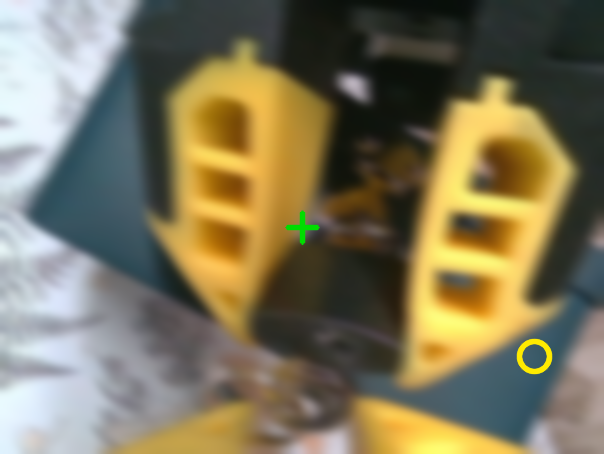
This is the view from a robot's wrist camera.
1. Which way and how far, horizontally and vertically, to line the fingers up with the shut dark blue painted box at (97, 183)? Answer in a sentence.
That's 0.05 metres to the left and 0.03 metres up.
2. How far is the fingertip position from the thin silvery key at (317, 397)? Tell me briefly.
0.01 metres in a straight line.
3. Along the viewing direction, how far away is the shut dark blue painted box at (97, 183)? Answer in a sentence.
That's 0.13 metres.
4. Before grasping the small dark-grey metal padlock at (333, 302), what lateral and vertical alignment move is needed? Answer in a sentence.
That's 0.01 metres to the right and 0.02 metres up.
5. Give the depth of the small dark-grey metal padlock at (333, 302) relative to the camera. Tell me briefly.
0.10 metres.
